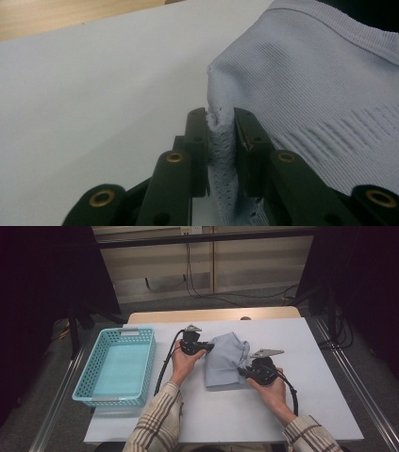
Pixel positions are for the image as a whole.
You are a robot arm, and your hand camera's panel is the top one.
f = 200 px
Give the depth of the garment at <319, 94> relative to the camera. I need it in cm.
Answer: It's roughly 10.9 centimeters from the lens.
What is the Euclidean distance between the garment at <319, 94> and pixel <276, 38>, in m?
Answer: I get 0.046 meters.
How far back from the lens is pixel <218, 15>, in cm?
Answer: Around 25.8 centimeters.
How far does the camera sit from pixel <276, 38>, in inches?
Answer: Estimated at 5.1 inches.
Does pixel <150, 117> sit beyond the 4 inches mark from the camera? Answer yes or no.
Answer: yes
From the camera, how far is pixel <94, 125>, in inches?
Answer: I'd estimate 5.4 inches.
